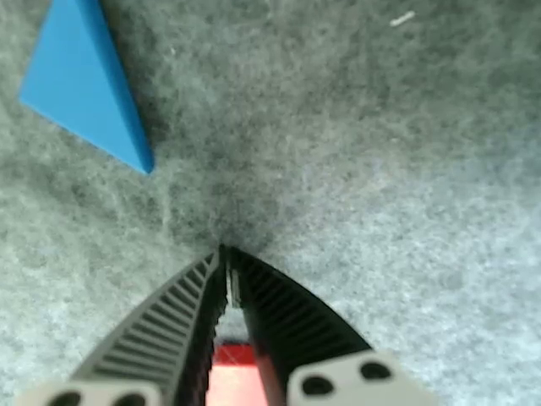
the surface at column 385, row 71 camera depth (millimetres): 90
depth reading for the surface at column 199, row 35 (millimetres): 89
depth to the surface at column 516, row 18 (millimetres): 83
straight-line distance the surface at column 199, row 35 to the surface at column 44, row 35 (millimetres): 33
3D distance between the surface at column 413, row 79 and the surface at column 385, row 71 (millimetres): 7
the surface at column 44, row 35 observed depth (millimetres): 82
